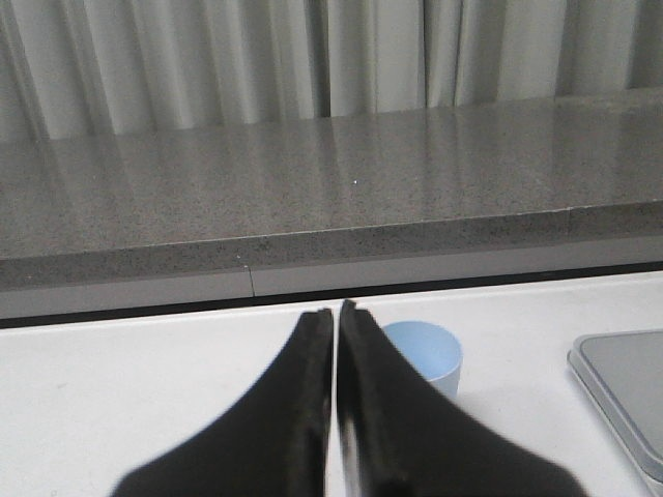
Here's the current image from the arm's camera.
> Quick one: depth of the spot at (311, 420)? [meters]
0.08 m.
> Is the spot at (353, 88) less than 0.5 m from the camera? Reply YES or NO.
NO.
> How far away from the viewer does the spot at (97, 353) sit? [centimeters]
57 cm.
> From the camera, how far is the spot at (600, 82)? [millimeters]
1195 mm.
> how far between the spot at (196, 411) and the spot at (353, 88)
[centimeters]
87 cm.
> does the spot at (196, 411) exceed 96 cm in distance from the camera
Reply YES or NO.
NO.
